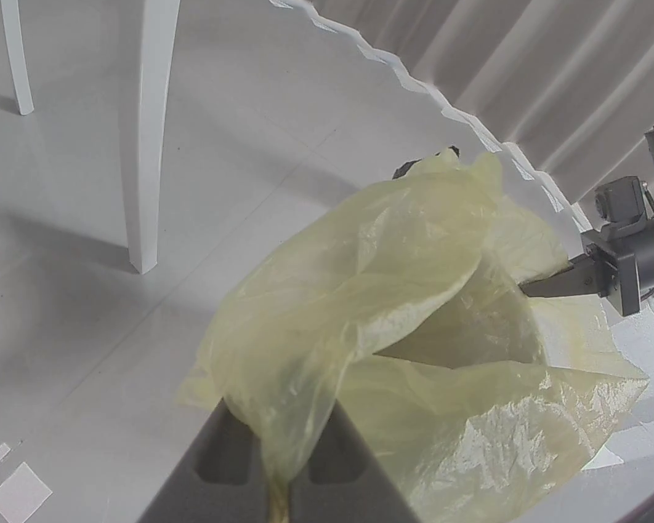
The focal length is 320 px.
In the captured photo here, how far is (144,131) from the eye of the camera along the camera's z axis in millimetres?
181

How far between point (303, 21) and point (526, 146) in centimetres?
98.1

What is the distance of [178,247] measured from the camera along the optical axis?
1.337 feet

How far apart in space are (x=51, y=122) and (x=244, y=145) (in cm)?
35.5

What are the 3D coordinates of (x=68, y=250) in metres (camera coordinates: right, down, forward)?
(-0.328, 0.001, 0.326)

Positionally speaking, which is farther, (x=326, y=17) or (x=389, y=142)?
(x=326, y=17)

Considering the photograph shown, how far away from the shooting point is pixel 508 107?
1012 mm

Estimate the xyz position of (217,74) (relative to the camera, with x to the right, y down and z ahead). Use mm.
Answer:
(-241, -422, 610)

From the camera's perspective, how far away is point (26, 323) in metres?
0.270

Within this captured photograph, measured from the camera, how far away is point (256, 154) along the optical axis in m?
0.549

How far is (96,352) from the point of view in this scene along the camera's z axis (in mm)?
305

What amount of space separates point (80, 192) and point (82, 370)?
0.249 metres

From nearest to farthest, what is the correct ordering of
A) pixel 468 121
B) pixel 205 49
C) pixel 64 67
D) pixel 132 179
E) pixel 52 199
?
pixel 132 179, pixel 52 199, pixel 64 67, pixel 205 49, pixel 468 121

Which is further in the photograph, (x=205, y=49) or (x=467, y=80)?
(x=467, y=80)

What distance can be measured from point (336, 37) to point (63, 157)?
3.417 ft

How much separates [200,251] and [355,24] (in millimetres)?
1139

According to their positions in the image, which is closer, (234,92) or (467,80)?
(234,92)

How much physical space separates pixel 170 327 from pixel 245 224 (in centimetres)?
19.1

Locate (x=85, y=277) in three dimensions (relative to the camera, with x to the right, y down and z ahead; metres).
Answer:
(-0.295, 0.032, 0.327)

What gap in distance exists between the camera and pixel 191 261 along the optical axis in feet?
1.341

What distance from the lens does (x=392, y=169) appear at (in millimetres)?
718

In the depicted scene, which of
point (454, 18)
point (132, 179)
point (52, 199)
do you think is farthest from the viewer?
point (454, 18)

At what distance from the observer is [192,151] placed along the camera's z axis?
0.486 metres
